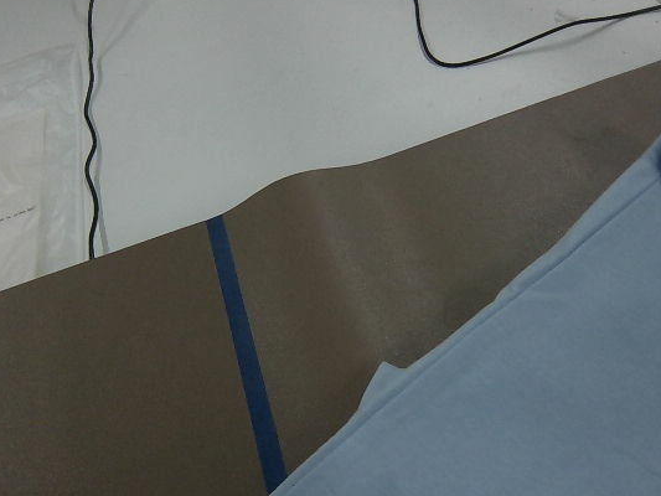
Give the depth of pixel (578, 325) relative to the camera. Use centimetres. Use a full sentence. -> Relative to the camera, pixel (578, 325) sits at a depth of 24.4 centimetres.
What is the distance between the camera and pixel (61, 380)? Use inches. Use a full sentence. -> The z-distance from the camera to pixel (61, 380) is 11.4 inches.
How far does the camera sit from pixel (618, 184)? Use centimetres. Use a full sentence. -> The distance between the lens and pixel (618, 184) is 27.9 centimetres.
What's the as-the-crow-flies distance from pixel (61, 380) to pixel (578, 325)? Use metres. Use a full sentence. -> A straight line from pixel (61, 380) to pixel (578, 325) would be 0.248 metres long.
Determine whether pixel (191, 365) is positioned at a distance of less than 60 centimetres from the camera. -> yes
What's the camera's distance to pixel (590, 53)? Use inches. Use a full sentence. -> Pixel (590, 53) appears at a camera distance of 19.6 inches.
